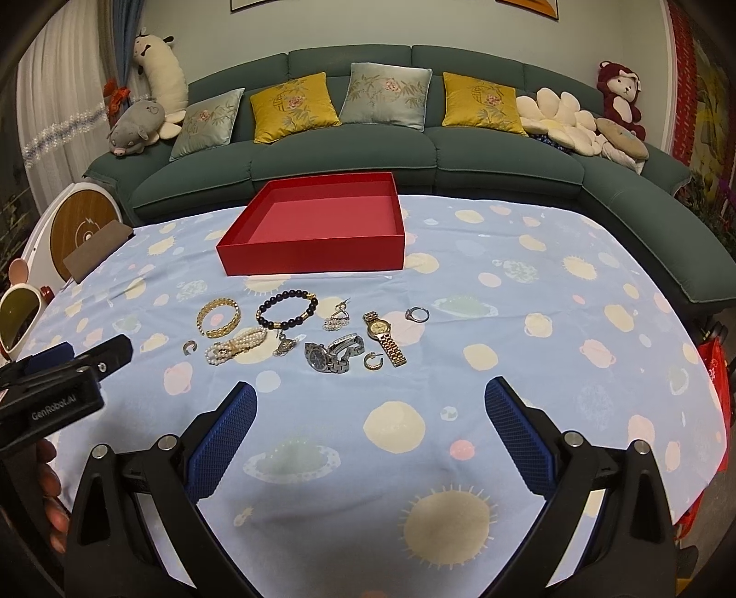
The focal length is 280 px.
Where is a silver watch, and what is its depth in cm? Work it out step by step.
Pixel: (329, 357)
Endpoints: (307, 362), (363, 349)
Size in pixels = sqrt((363 - 307)**2 + (362 - 349)**2) = 57 px
True size ~ 5.3 cm
Distance = focal length * true size / size in pixels = 280 * 5.3 / 57 = 26.0 cm
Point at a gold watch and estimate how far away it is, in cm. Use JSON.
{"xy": [385, 336], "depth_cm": 27.1}
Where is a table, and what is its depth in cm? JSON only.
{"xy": [529, 258], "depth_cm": 35.7}
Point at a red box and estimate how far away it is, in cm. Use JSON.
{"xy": [313, 251], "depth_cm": 32.7}
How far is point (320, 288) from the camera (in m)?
0.33
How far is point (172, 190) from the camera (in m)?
0.95
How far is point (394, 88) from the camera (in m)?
1.06
